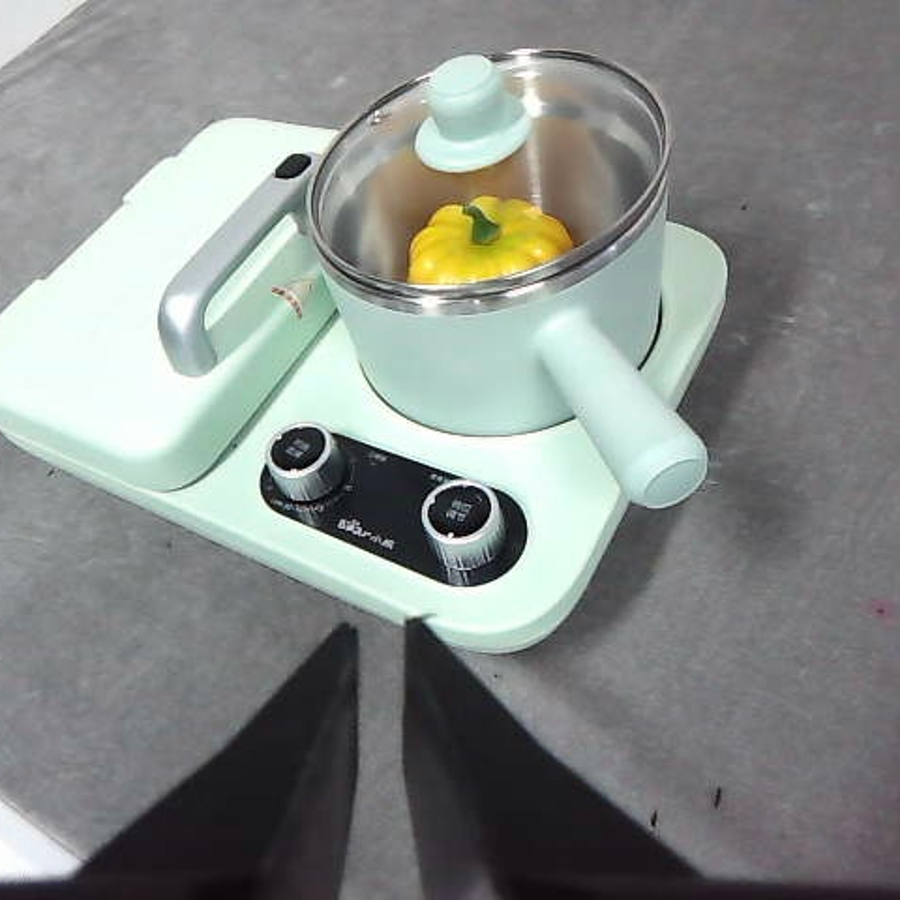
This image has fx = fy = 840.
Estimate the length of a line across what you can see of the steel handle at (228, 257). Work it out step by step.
Physical size ~ 12.3 cm
Opposite edges: (170, 362), (283, 158)
Size in pixels = sqrt((283 - 170)**2 + (362 - 158)**2) = 233 px
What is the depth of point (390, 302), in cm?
33.7
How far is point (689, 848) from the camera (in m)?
0.32
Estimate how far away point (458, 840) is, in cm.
8.0
